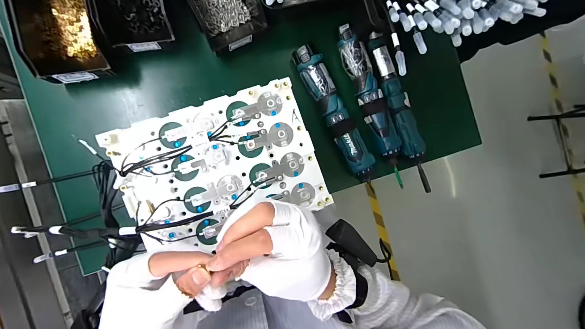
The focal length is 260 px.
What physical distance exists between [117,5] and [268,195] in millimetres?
397

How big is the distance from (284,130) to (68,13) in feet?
1.380

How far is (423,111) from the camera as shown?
1.878ft

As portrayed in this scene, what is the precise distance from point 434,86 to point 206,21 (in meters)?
0.471

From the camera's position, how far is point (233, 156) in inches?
12.88

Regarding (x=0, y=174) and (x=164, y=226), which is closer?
(x=164, y=226)

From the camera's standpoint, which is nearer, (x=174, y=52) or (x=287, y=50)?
(x=174, y=52)

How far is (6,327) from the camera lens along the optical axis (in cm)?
37.9

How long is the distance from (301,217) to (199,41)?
0.407m

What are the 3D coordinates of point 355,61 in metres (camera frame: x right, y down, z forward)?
(0.116, -0.190, 0.472)

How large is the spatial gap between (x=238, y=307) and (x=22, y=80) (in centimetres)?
49.9

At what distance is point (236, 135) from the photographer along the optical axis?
0.320 m

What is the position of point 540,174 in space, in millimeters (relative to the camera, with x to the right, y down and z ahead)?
(1501, 59, 1554)

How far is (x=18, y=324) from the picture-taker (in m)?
0.394

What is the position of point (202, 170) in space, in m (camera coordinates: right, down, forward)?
(-0.111, 0.008, 0.318)

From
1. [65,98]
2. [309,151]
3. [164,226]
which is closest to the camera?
[164,226]

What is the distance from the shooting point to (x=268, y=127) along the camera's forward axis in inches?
13.08

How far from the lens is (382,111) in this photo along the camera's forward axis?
0.471m

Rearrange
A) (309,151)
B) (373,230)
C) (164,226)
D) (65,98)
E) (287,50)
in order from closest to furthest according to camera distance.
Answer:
1. (164,226)
2. (309,151)
3. (65,98)
4. (287,50)
5. (373,230)

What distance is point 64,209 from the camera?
1.391ft

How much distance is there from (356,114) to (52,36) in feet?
1.752

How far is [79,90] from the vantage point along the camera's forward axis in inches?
16.66

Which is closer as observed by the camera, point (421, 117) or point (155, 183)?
point (155, 183)
